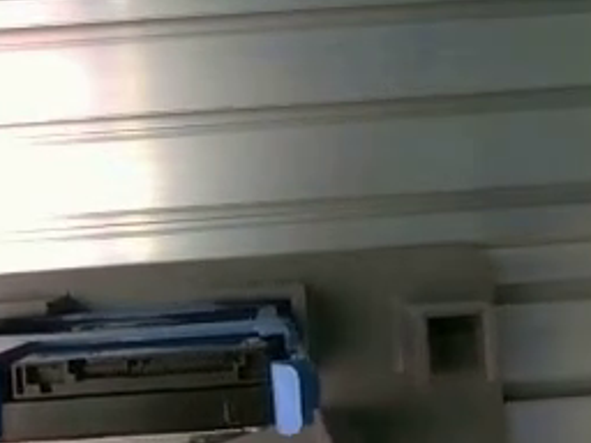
### What depth does the camera see point column 162, row 414 at? Give it in meters. Use a full sentence.
The picture puts point column 162, row 414 at a depth of 0.218 meters.

### Of point column 388, row 439 and point column 174, row 391, which has the smaller depth? Use a full sentence.
In the comparison between point column 388, row 439 and point column 174, row 391, the closer to the camera is point column 174, row 391.

### Checking: how far is point column 109, row 40 from point column 162, row 414? Give it in meters. Use a full sentence.
In the real scene, point column 109, row 40 and point column 162, row 414 are separated by 0.200 meters, point to point.

### what is distance between point column 559, row 308 and point column 234, row 250
Give it in meters. Use a full sentence.
The 3D distance between point column 559, row 308 and point column 234, row 250 comes to 0.135 meters.

### What's the z-distance of point column 109, row 40 from the camera? Give it in meters. Use a full sentence.
From the viewpoint of this photo, point column 109, row 40 is 0.372 meters away.

### How far does point column 248, row 268 lie from the point of view of this shot? Give it in meters. Use a full sentence.
Point column 248, row 268 lies at roughly 0.370 meters from the camera.

### What's the straight distance from point column 174, row 391 over to point column 248, row 268? Give it in meters. Use a full sentence.
A straight line from point column 174, row 391 to point column 248, row 268 would be 0.153 meters long.

### Depth to point column 559, row 308, please. Give it in meters. Tell me briefly.
The depth of point column 559, row 308 is 0.377 meters.

